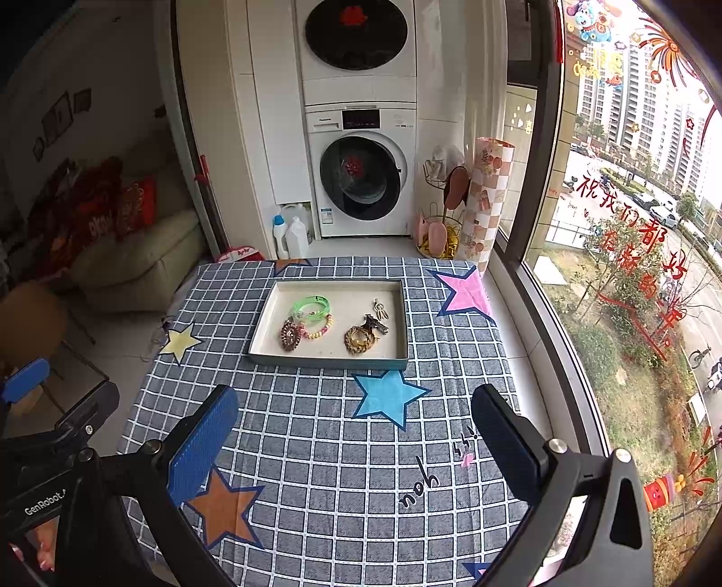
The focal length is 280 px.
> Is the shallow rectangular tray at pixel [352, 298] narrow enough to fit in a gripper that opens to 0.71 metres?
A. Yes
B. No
A
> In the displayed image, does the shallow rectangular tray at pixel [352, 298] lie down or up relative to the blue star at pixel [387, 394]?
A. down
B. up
B
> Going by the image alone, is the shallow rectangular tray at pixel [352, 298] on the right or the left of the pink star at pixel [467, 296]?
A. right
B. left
B
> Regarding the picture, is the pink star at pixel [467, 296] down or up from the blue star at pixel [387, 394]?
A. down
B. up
B
